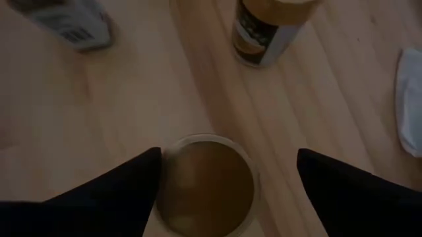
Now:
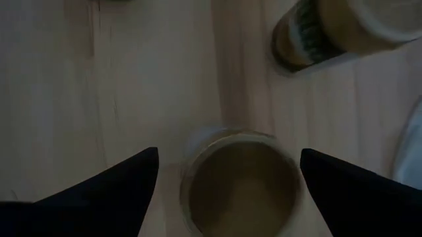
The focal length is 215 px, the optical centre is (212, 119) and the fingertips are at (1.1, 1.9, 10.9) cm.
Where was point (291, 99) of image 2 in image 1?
[269, 88]
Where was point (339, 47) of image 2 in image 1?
[271, 24]
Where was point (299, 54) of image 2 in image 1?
[251, 44]
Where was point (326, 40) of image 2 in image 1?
[259, 21]
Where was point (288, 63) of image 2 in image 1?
[250, 55]
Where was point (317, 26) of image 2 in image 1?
[247, 14]
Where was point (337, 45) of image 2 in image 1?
[269, 23]
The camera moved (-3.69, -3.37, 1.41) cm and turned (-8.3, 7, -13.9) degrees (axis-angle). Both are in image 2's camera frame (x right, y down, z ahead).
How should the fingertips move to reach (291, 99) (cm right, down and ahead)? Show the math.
Same point in image 1: (269, 88)
Lens distortion: small
With the camera's turn undone = (269, 88) rotated by (8.3, -7, 13.9) degrees = (252, 69)
Disparity in x = 252 - 291 = -39 px
Pixels from centre = 252 - 212 = 40 px
Depth = (focal length * move right - pixels from centre * move ahead) / disparity = (215 * (-3.69) - 40 * 1.41) / (-39) = (-793.35 - 56.4) / (-39) = -849.75 / (-39) = 21.8 cm
Right of the camera = (x - centre x) * depth / focal length = (291 - 212) * 21.8 / 215 = 8.0 cm
Down from the camera = (y - centre y) * depth / focal length = (99 - 119) * 21.8 / 215 = -2.0 cm
Offset = (right, down, depth) - fingertips = (8.0, -2.0, 21.8) - (1.1, 1.9, 10.9) = (6.9, -3.9, 10.9) cm
Between the fingers? no
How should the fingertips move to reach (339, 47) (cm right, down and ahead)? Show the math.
Same point in image 1: (271, 24)
Lens distortion: small
With the camera's turn undone = (271, 24) rotated by (8.3, -7, 13.9) degrees = (272, 3)
Disparity in x = 272 - 339 = -67 px
Pixels from centre = 272 - 212 = 60 px
Depth = (focal length * move right - pixels from centre * move ahead) / disparity = (215 * (-3.69) - 60 * 1.41) / (-67) = (-793.35 - 84.6) / (-67) = -877.95 / (-67) = 13.1 cm
Right of the camera = (x - centre x) * depth / focal length = (339 - 212) * 13.1 / 215 = 7.7 cm
Down from the camera = (y - centre y) * depth / focal length = (47 - 119) * 13.1 / 215 = -4.4 cm
Offset = (right, down, depth) - fingertips = (7.7, -4.4, 13.1) - (1.1, 1.9, 10.9) = (6.6, -6.3, 2.2) cm
Between the fingers? no
